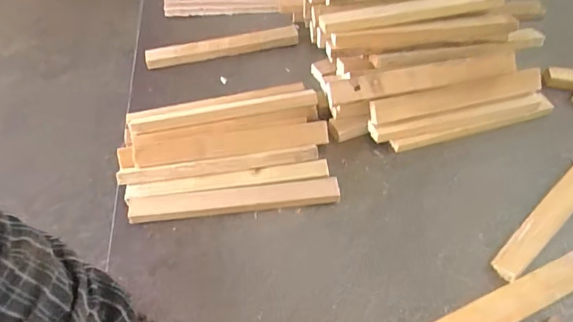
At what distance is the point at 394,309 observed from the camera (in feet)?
1.783

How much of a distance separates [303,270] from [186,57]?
1.534 ft

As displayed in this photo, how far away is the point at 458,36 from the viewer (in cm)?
72.7

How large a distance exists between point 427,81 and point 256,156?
0.283 metres

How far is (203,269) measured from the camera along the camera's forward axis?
0.582m

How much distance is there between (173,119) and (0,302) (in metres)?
0.394

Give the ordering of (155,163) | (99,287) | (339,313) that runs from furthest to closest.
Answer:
(155,163) > (339,313) > (99,287)

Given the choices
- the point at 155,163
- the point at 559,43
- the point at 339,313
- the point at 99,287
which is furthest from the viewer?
the point at 559,43

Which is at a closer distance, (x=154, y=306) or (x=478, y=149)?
(x=154, y=306)

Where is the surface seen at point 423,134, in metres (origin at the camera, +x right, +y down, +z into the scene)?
(0.212, -0.042, 0.709)

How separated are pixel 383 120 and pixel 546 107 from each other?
298mm

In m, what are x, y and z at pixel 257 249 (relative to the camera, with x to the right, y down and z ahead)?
(-0.037, 0.116, 0.600)

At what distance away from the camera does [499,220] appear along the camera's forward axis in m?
0.629

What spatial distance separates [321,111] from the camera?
0.745m

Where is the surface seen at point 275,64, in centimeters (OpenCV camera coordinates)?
(-2.0, -17.7, 83.8)

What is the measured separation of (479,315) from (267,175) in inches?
12.55

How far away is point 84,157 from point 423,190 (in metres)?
1.733

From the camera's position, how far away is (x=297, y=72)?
82.7 centimetres

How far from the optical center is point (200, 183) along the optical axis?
646 mm

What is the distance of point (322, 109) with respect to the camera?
754 millimetres

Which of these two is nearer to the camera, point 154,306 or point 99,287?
point 99,287

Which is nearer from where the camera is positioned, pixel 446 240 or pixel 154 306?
pixel 154 306

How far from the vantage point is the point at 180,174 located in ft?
2.143
